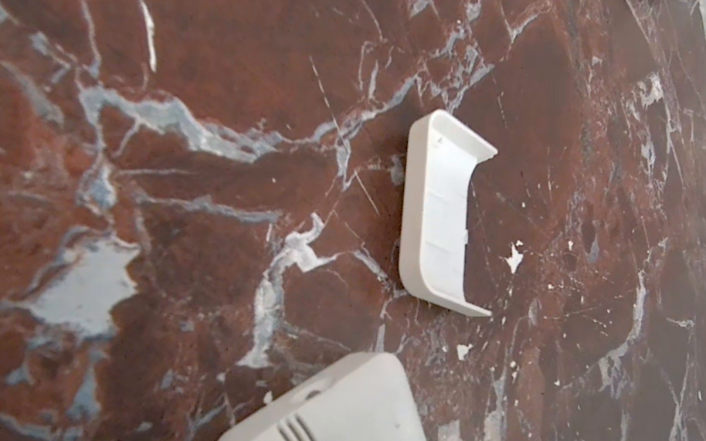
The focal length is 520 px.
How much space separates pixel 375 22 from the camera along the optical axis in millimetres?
171

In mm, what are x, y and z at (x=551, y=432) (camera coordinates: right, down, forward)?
(81, 82, 204)

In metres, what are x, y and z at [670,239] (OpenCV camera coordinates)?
(0.211, 0.014, 0.349)

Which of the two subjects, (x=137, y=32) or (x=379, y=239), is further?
(x=379, y=239)

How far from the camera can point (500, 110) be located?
217mm

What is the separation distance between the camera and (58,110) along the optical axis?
10.0 cm

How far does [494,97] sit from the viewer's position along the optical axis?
215mm

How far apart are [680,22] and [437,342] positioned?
1.315 ft

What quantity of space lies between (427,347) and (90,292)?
100 mm

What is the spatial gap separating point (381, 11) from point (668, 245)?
0.892 ft

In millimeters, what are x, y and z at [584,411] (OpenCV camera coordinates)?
(104, 81, 226)

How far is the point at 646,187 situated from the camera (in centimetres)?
32.9

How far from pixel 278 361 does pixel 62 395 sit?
0.047m

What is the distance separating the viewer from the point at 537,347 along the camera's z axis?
0.207 m

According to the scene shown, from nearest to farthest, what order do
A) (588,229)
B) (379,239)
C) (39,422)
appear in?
(39,422), (379,239), (588,229)

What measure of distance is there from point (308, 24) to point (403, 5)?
0.046 metres

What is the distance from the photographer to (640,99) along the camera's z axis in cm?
34.3

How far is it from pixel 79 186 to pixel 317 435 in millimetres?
66

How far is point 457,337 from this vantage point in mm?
172

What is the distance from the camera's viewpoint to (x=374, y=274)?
15.0 cm

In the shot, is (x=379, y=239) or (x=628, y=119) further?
(x=628, y=119)

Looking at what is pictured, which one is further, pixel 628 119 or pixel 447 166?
pixel 628 119

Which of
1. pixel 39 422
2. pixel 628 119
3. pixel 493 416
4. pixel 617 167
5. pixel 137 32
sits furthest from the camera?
pixel 628 119
